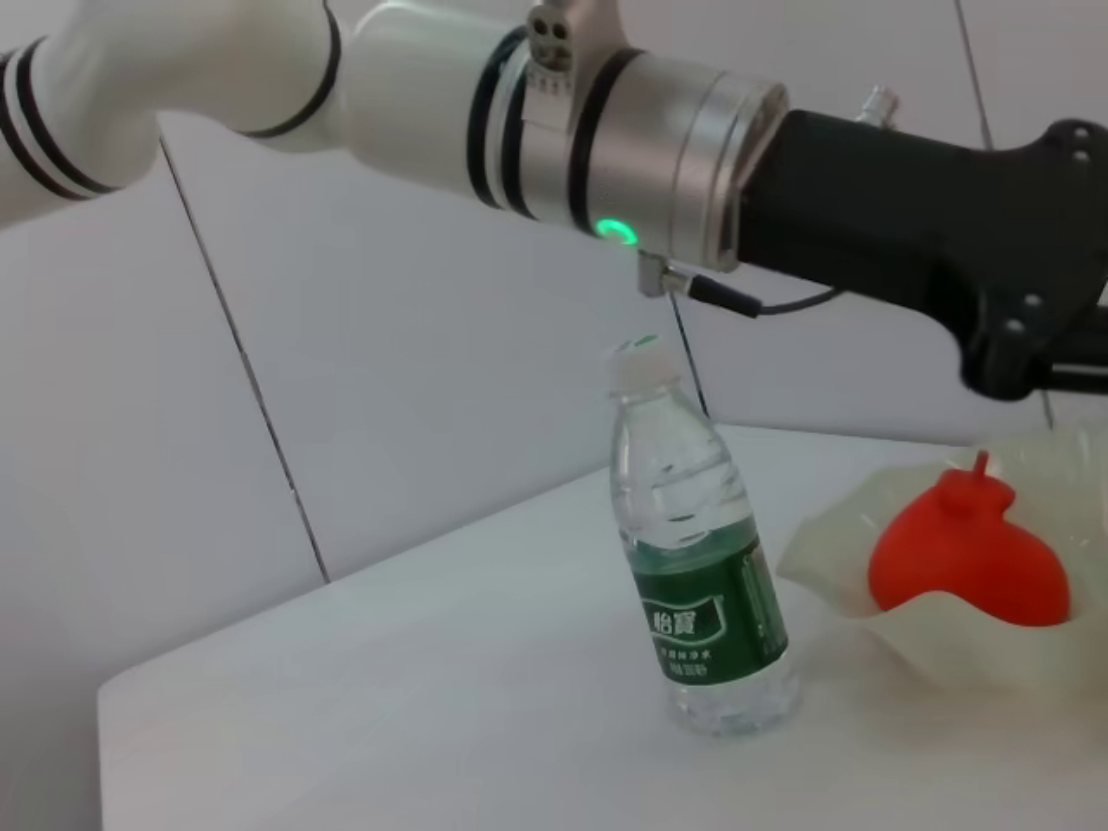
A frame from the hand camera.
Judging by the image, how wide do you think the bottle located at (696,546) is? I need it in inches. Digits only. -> 2.3
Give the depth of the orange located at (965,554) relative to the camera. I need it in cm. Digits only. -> 46.6
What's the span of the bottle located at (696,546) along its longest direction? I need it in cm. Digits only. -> 17.8
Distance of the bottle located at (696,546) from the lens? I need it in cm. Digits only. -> 44.5
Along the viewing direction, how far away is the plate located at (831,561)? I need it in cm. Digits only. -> 51.3
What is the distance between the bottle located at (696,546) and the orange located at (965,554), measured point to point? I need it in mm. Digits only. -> 123
